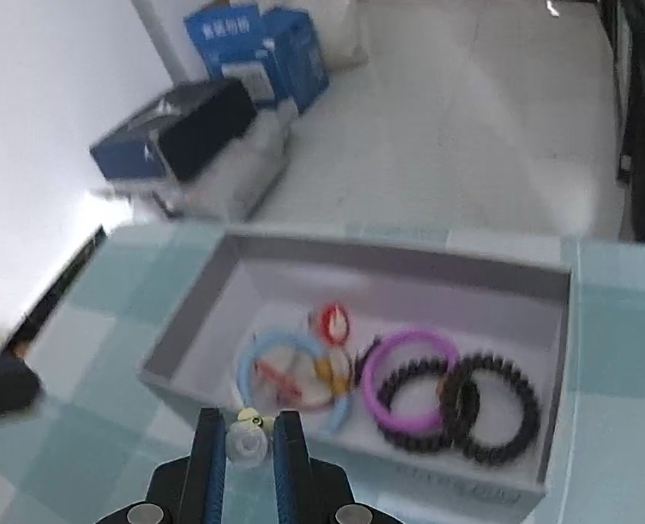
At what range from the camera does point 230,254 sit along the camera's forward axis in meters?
0.258

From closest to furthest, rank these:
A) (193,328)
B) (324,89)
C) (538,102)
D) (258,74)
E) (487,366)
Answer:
(487,366), (193,328), (538,102), (258,74), (324,89)

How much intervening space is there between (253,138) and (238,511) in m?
1.001

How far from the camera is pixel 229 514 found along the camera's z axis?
0.205 m

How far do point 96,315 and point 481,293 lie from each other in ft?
0.899

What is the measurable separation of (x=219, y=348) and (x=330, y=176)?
2.969 ft

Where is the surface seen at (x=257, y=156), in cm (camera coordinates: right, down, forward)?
(-14.8, -24.9, 106.9)

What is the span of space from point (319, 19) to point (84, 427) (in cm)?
142.0

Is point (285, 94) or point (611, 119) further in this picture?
point (285, 94)

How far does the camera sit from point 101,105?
1051 mm

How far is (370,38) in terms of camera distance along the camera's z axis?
5.651ft

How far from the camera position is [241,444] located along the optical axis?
0.367 feet

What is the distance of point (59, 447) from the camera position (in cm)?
24.9

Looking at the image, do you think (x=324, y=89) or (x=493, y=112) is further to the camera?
(x=324, y=89)

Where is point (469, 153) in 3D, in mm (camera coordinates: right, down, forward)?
(359, -263, 1070)

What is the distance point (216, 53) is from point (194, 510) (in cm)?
141.8

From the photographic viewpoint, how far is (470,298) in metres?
0.220

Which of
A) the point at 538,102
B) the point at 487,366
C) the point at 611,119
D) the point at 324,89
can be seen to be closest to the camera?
the point at 487,366

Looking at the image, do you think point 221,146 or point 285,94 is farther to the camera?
point 285,94

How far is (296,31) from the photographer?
127.1 cm

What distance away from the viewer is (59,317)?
0.336 metres

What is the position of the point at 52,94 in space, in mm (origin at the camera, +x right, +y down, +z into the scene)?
(-619, -416, 923)

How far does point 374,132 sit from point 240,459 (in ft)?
3.907
